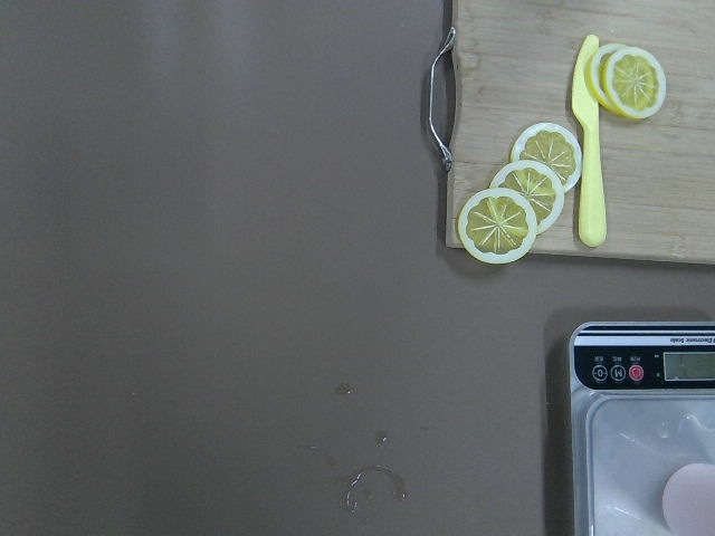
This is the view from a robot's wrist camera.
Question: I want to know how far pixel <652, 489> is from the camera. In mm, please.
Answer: 367 millimetres.

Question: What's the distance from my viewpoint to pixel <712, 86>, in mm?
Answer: 427 millimetres.

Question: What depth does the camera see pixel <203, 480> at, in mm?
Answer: 375 millimetres.

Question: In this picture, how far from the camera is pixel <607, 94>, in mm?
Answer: 405 millimetres.

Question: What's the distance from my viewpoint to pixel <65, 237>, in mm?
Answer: 382 millimetres.

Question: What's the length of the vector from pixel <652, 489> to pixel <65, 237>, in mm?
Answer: 461 millimetres.

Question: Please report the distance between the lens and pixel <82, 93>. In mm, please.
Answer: 393 millimetres.

